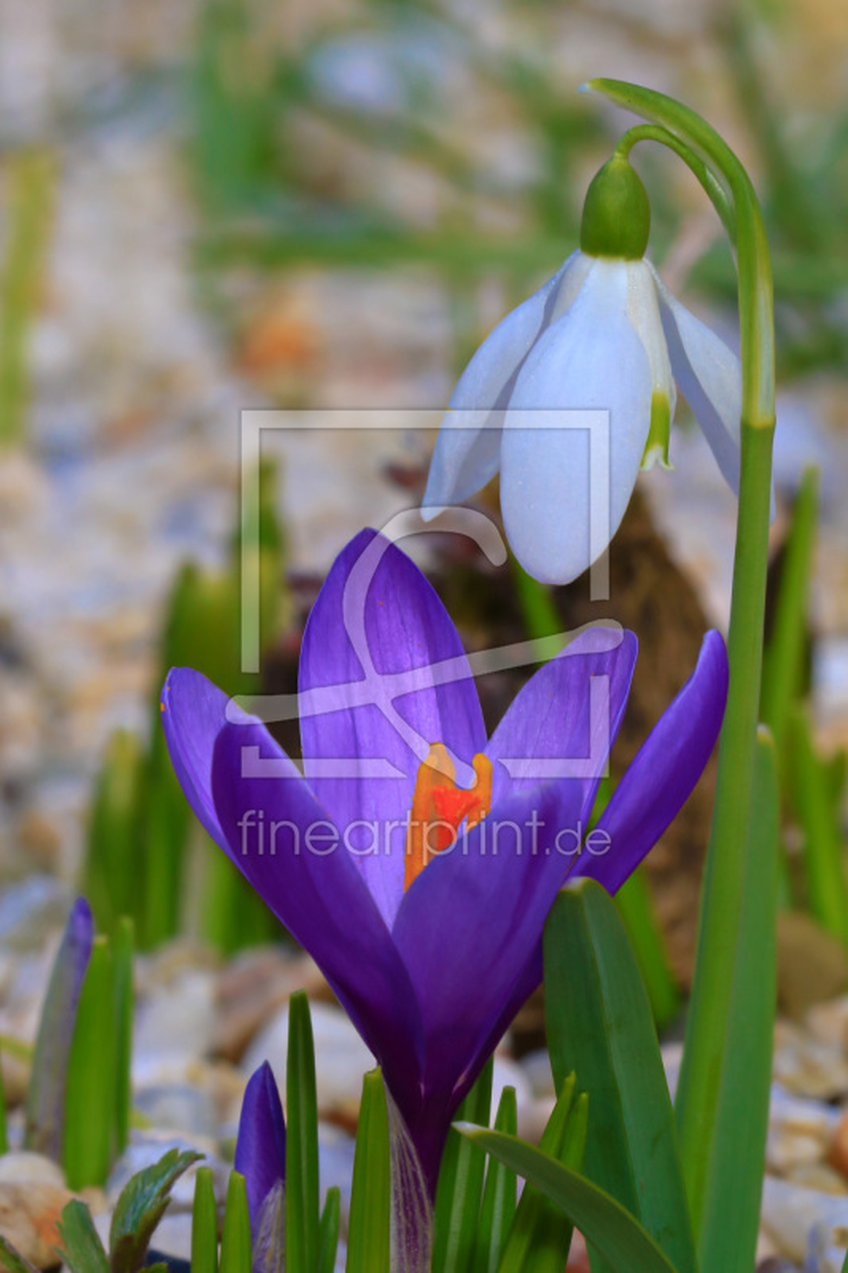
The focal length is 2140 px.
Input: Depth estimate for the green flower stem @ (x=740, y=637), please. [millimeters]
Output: 173 mm.
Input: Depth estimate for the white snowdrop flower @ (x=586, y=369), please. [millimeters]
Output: 161 mm.
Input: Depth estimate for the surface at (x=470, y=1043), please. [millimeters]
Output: 165 mm.
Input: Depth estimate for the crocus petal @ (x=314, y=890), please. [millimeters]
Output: 156 mm.
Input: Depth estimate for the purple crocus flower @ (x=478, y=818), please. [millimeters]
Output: 170 mm.
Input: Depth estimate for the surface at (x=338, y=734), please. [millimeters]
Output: 178 mm.
